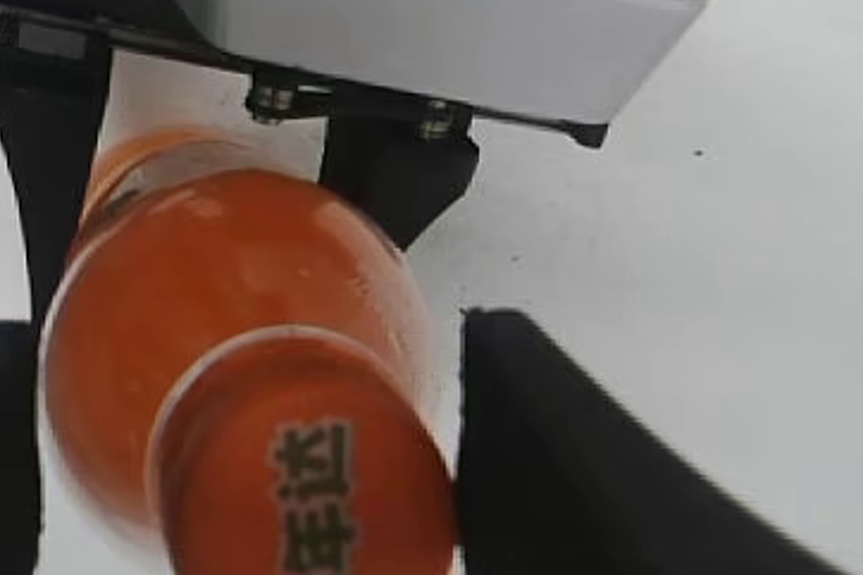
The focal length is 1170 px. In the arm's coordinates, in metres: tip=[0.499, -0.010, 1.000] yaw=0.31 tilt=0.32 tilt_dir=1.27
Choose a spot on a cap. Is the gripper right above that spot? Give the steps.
Cap: pixel (308, 535)
Spot straight below the gripper: (254, 403)
Gap right in the image ≈ 0.004 m
Gap up in the image ≈ -0.012 m
Image right, in the arm's axes = (cos(yaw), sin(yaw)) = (cos(0.31), sin(0.31)) = (0.952, 0.305)
Image up, in the arm's axes = (-sin(yaw), cos(yaw)) = (-0.305, 0.952)
Move = gap right * image right + gap up * image up = 0.004 * (0.952, 0.305) + (-0.012) * (-0.305, 0.952) = (0.007, -0.010) m
Goal = tip + move = (0.499, -0.010) + (0.007, -0.010) = (0.506, -0.020) m
Length of the move = sqrt(0.007^2 + (-0.010)^2) = 0.012 m
Lined up (within 0.02 m)? 0.012 < 0.02, so yes
